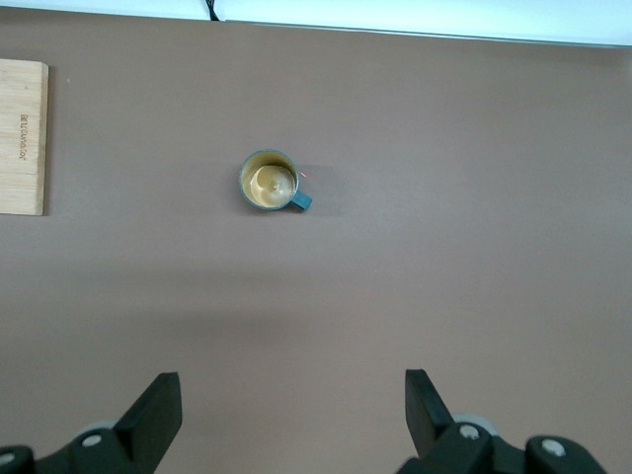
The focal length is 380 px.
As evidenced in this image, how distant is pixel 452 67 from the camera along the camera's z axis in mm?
628

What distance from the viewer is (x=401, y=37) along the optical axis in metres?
0.625

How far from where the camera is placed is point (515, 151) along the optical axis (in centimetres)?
63.3

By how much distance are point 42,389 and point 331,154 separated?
0.603 meters

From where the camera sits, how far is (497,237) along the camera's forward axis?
633mm

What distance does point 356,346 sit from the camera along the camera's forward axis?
62.8 centimetres

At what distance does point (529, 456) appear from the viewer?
96 millimetres

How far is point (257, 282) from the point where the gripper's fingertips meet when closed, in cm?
46.7

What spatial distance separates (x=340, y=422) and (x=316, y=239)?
305 mm

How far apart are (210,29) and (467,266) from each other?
572 mm

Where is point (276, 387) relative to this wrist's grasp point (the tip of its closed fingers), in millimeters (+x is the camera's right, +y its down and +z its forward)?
(-59, 185, 461)

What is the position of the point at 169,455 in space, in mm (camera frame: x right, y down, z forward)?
(-243, 355, 618)

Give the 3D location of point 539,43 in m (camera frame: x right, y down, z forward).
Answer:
(0.370, -0.326, 0.633)

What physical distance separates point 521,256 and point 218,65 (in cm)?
59.0

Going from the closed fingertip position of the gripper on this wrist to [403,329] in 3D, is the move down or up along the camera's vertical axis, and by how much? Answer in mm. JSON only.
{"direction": "down", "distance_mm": 90}

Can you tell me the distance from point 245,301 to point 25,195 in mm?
383

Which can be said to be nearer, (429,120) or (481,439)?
(481,439)

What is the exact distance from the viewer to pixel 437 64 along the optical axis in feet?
2.058

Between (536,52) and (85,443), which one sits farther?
(536,52)

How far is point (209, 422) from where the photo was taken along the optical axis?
0.622 m

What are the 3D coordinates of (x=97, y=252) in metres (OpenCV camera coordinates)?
(-0.358, 0.022, 0.613)

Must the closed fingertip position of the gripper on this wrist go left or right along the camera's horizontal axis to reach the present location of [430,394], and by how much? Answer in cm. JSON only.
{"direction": "right", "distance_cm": 4.8}

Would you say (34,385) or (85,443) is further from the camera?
(34,385)

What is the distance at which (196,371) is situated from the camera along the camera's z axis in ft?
2.036

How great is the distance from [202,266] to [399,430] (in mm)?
423
